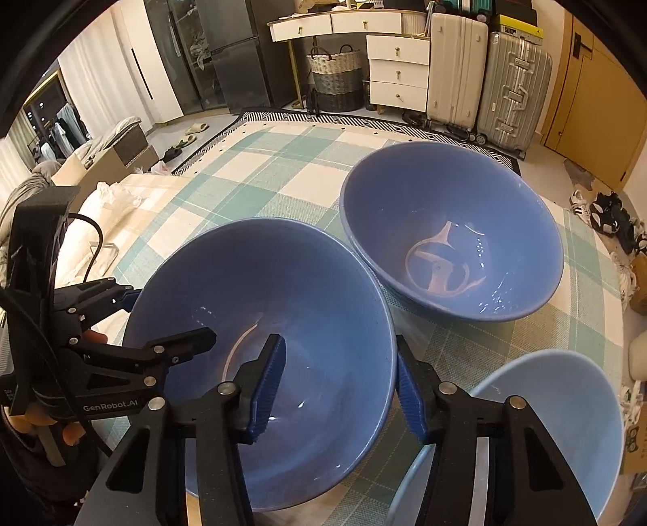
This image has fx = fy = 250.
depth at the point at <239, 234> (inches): 6.3
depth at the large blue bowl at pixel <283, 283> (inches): 7.0
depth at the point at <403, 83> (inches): 43.8
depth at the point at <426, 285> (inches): 8.4
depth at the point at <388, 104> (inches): 50.8
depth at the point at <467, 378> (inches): 6.9
